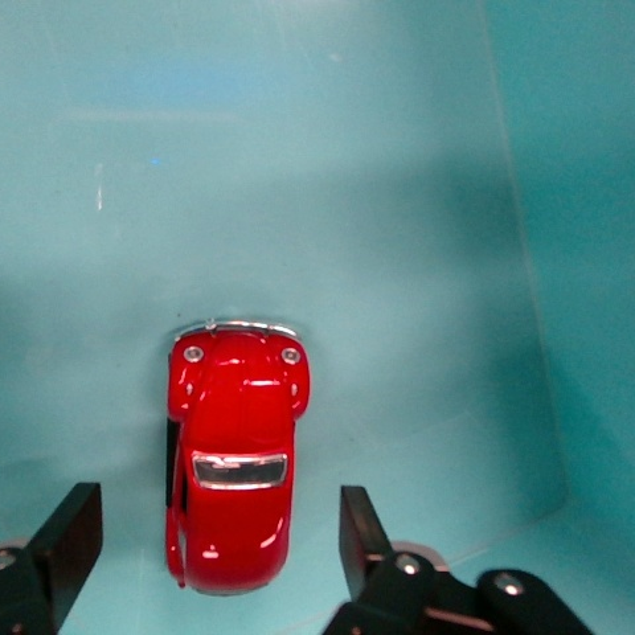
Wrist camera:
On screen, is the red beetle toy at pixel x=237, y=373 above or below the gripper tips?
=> above
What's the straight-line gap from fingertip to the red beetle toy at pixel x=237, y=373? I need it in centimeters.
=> 4.3
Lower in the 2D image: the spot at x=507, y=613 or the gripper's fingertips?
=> the spot at x=507, y=613
